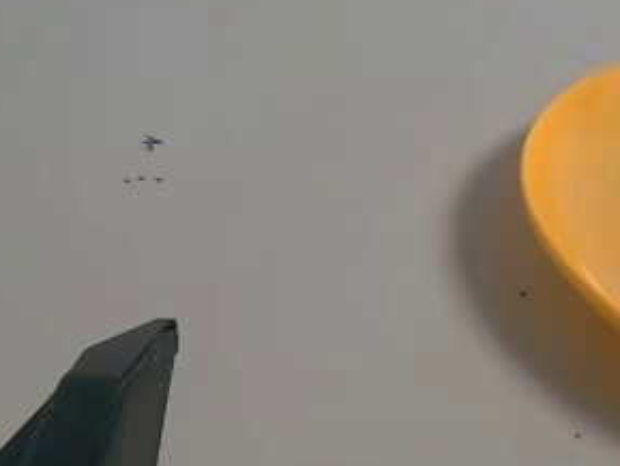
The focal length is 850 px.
Is the separation between the spot at pixel column 329, row 314 and the camera under 100 mm? True or false? -> false
Is the separation between the spot at pixel column 374, row 159 and the camera under 700 mm? True or false? -> true
Is the separation between the spot at pixel column 89, row 434 and the camera under 200 mm? True or false? -> true
Is the separation between the spot at pixel column 39, row 323 and the camera under 100 mm? True or false? -> false
Is the separation between the spot at pixel column 481, row 346 and the camera under 100 mm? True or false? -> false
Is the separation between the spot at pixel column 432, row 353 and the camera under 300 mm? True or false? -> true
Give the depth of the spot at pixel column 279, row 108 relative to the camera. (Unit: mm) No need to be exact. Leave out the unit. -> 307
